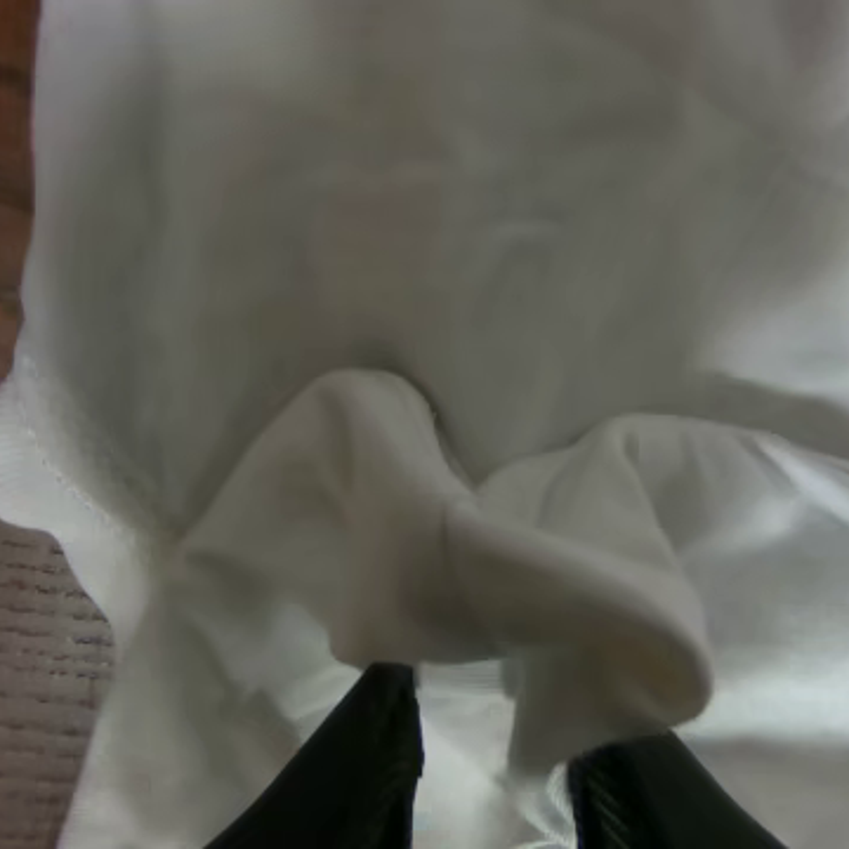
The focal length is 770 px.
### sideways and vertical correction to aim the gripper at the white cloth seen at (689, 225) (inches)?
1.1 in to the right, 2.0 in up

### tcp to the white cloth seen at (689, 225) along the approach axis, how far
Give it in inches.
1.4 in

